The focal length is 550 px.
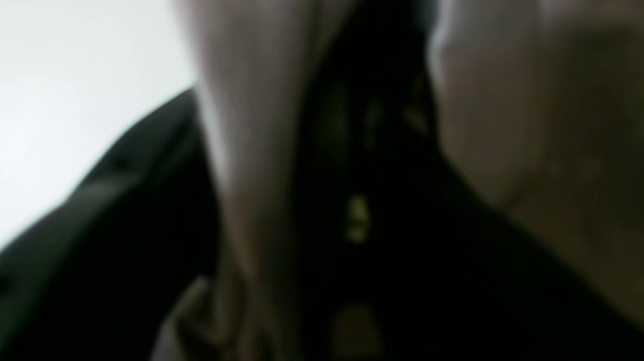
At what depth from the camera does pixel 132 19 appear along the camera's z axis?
120mm

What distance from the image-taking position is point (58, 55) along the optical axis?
0.400ft

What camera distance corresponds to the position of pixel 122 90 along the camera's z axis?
12.5 cm

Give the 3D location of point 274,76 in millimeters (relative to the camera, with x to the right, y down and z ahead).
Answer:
(-9, -19, 100)

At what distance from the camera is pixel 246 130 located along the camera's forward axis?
9.9 centimetres

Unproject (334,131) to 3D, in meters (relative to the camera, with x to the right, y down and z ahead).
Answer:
(0.002, -0.010, 0.107)

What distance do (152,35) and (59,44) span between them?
0.88 inches

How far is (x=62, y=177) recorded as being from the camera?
131mm

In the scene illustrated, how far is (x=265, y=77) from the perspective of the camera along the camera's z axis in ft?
0.328

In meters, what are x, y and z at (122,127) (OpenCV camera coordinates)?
(-0.048, -0.013, 0.127)

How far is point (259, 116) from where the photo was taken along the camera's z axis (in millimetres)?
100

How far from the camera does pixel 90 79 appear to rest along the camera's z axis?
124 millimetres

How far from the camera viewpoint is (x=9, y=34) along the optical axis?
120 millimetres
